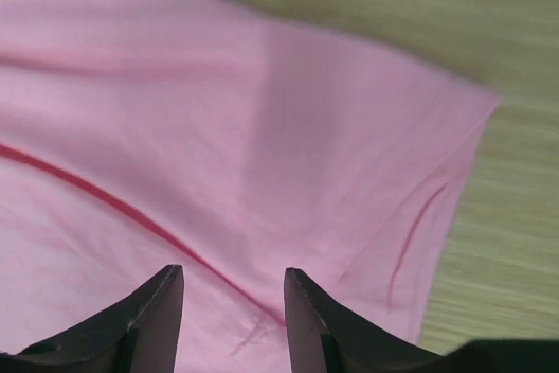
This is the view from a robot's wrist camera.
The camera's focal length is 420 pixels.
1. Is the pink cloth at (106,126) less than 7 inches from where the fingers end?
Yep.
